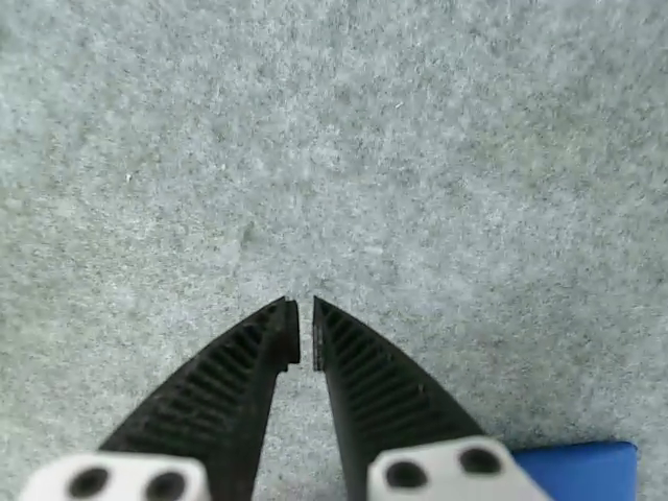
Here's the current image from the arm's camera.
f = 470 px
Q: From where the camera stands, is the blue shirt near column 574, row 459 or the spot at pixel column 375, row 348 closer?
A: the spot at pixel column 375, row 348
Q: Under 0.6 meters from the camera, the spot at pixel column 42, row 463?
A: yes
Q: what depth is the spot at pixel column 203, row 17 at
A: about 0.173 meters
